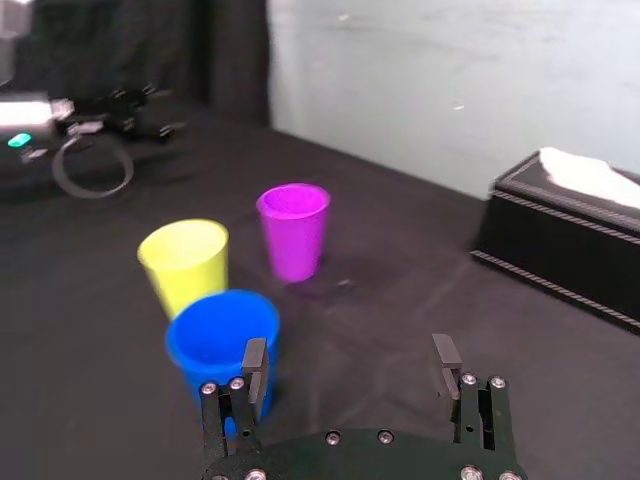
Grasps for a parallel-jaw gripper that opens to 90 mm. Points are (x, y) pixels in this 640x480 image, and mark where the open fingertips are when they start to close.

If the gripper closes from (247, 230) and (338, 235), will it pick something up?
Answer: Yes

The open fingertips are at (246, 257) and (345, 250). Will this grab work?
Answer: No

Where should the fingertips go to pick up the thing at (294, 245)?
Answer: [[251, 228], [336, 226]]

